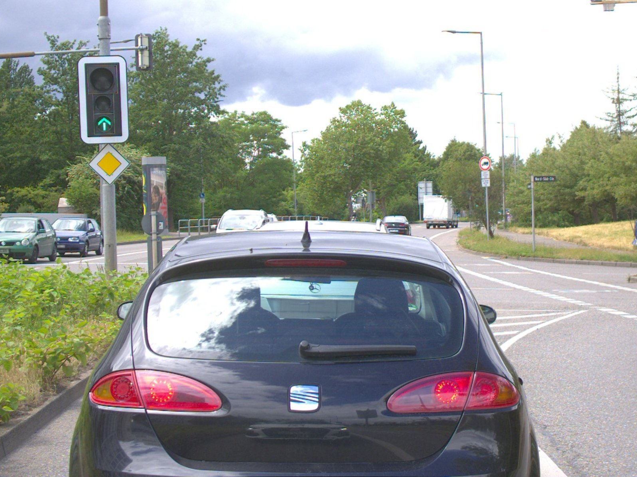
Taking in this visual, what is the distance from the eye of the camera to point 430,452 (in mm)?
4708

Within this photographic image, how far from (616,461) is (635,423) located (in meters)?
1.73

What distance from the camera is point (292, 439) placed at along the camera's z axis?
4508mm

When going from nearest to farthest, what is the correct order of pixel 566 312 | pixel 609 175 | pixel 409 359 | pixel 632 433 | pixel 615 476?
pixel 409 359, pixel 615 476, pixel 632 433, pixel 566 312, pixel 609 175

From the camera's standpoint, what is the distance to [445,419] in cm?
468

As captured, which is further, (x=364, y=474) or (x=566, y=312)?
(x=566, y=312)

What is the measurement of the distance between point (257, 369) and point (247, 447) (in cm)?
49

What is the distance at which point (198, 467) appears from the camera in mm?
4633

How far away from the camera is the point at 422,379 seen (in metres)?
4.69

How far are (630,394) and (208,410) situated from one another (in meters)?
7.97

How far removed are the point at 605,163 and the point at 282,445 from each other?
7677cm

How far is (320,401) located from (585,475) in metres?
4.00

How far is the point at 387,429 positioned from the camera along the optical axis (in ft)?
15.2

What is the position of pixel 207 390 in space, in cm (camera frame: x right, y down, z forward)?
(-37, 50, 451)

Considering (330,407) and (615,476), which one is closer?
(330,407)

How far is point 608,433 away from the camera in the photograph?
9789mm

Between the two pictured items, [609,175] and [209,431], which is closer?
[209,431]

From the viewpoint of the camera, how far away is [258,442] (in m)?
4.55

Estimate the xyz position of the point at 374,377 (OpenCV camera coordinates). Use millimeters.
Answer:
(187, 464, 4576)

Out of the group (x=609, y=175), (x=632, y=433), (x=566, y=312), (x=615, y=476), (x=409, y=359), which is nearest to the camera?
(x=409, y=359)

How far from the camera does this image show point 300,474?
14.7 feet

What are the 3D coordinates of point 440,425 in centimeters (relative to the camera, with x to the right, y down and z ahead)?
(42, 64, 466)

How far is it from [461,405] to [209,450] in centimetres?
87
